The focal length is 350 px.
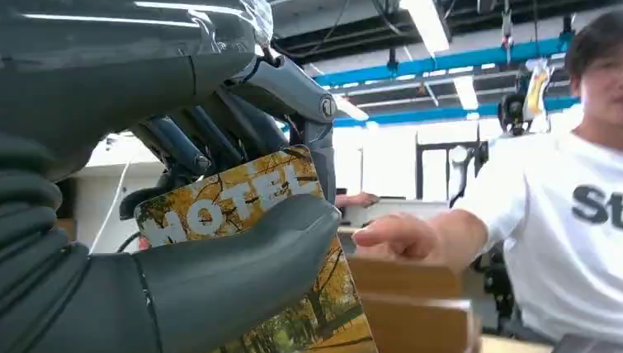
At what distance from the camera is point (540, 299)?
0.635 m

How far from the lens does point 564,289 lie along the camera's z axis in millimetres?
604

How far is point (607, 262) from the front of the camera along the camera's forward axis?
1.888 ft

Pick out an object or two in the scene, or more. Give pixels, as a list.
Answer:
- card (284, 323)

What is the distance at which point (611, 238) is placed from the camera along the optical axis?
580 mm
